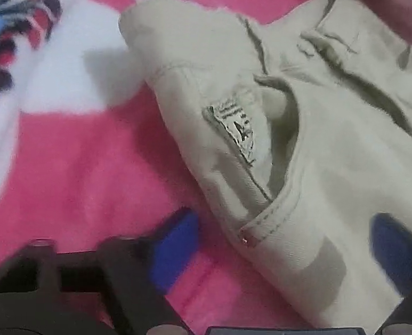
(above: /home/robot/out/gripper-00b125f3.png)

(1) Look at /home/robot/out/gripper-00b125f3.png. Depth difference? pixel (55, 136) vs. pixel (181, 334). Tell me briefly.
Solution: 9.1 centimeters, approximately.
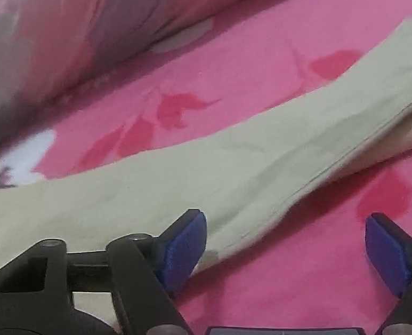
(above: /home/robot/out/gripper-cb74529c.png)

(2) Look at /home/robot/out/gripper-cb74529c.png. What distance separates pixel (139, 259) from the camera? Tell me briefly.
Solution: Depth: 10.0 centimeters.
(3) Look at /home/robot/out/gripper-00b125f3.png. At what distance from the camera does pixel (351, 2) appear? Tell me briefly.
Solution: Approximately 42.4 centimeters.
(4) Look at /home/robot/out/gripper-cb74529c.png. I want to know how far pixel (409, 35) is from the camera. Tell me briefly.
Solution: 21.6 centimeters from the camera.
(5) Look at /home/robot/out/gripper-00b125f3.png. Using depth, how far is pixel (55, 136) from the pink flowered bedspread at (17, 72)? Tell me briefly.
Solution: ~3.2 centimeters
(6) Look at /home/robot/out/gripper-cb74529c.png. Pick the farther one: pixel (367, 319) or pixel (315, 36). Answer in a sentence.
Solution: Pixel (315, 36) is more distant.
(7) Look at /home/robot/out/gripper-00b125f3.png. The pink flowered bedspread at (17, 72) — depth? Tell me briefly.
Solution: 15.3 centimeters.
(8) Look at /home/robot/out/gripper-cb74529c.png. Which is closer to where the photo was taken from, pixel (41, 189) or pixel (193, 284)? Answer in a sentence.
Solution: I'd say pixel (193, 284).
